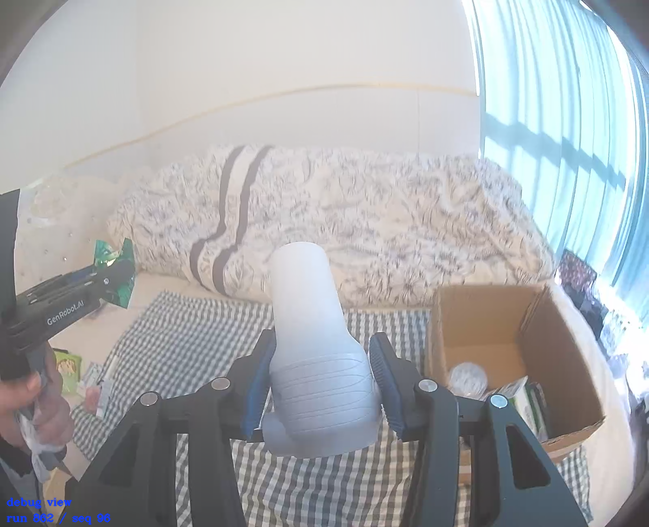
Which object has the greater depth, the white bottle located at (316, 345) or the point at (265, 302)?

the point at (265, 302)

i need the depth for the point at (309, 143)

1.161 metres

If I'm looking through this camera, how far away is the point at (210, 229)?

0.818 metres

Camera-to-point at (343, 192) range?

0.764 metres

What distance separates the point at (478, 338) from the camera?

0.406 metres

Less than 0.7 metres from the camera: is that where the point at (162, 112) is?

no

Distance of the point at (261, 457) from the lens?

0.297 metres

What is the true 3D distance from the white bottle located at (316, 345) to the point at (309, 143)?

1.275 metres

